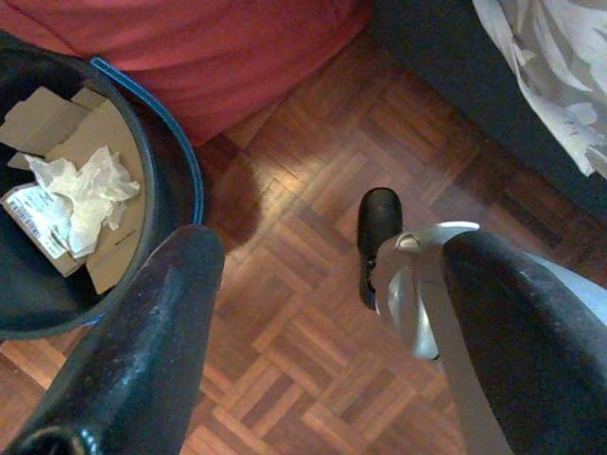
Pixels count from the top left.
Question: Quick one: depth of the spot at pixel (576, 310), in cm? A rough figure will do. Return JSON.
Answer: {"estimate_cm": 6}

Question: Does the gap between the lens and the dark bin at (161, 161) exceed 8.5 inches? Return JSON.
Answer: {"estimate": true}

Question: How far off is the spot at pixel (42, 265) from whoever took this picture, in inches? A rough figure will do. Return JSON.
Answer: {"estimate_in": 20}

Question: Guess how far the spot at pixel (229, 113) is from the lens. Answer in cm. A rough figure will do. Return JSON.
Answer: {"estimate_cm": 55}

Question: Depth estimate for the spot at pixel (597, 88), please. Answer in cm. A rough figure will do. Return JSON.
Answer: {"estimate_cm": 33}

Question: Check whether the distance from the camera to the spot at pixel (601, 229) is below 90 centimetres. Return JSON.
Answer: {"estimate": true}

